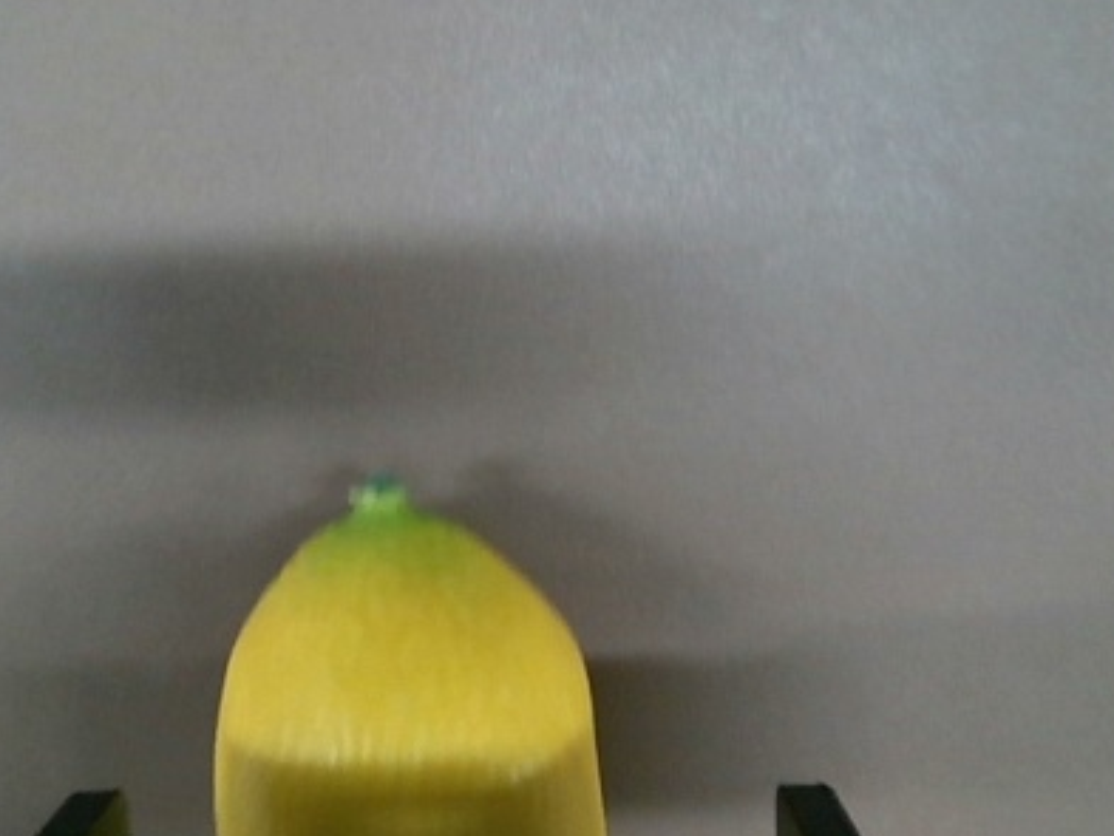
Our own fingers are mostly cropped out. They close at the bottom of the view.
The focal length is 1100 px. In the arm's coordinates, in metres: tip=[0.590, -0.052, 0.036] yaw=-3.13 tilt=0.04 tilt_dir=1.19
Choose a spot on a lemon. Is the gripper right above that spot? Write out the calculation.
Lemon: pixel (403, 746)
Where the gripper would land: (456, 803)
Gap right in the image ≈ -0.006 m
Gap up in the image ≈ 0.015 m
Image right, in the arm's axes = (cos(yaw), sin(yaw)) = (cos(-3.13), sin(-3.13)) = (-1.000, -0.012)
Image up, in the arm's axes = (-sin(yaw), cos(yaw)) = (0.012, -1.000)
Move = gap right × image right + gap up × image up = -0.006 × (-1.000, -0.012) + 0.015 × (0.012, -1.000) = (0.006, -0.015) m
Goal = tip + move = (0.590, -0.052) + (0.006, -0.015) = (0.596, -0.067) m
Distance to move = √(0.006² + (-0.015)²) = 0.016 m
Lined up (within 0.02 m)? 0.016 < 0.02, so yes
